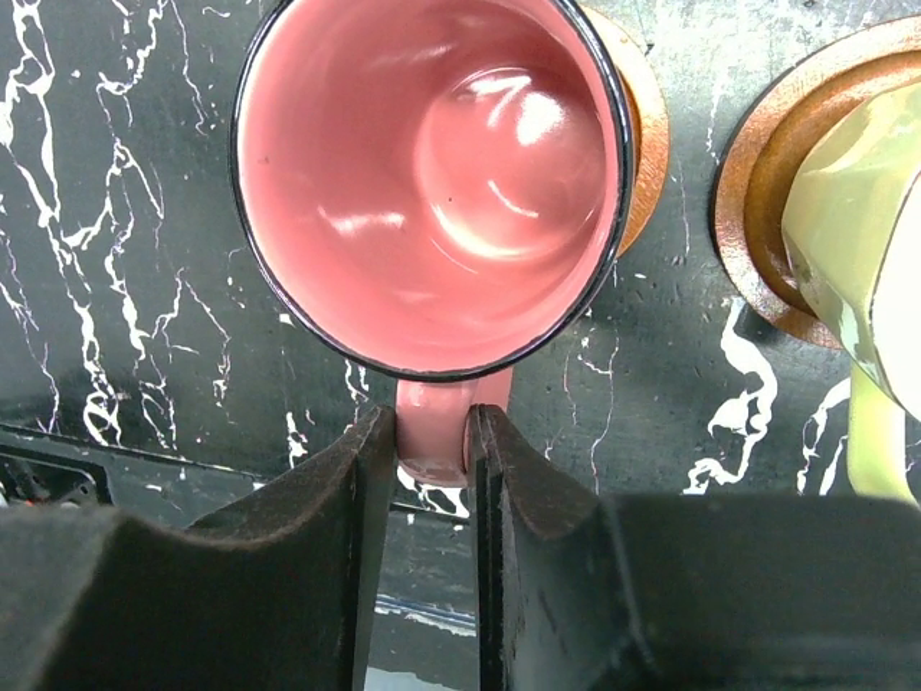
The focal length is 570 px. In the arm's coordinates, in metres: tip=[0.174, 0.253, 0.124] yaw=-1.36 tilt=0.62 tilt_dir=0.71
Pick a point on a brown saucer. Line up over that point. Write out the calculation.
Brown saucer: pixel (874, 61)
Where the gripper would land: (430, 414)
Gap right in the image ~ 0.113 m
Gap up in the image ~ 0.094 m
Image right, in the arm's axes = (cos(yaw), sin(yaw)) = (cos(-1.36), sin(-1.36)) = (0.209, -0.978)
Image up, in the arm's axes = (-sin(yaw), cos(yaw)) = (0.978, 0.209)
Move = gap right * image right + gap up * image up = 0.113 * (0.209, -0.978) + 0.094 * (0.978, 0.209) = (0.116, -0.091) m
Target = tip + move = (0.174, 0.253) + (0.116, -0.091) = (0.290, 0.162) m
Length of the move = sqrt(0.116**2 + (-0.091)**2) = 0.147 m
Already lined up (within 0.02 m)? 0.147 >= 0.02, so no
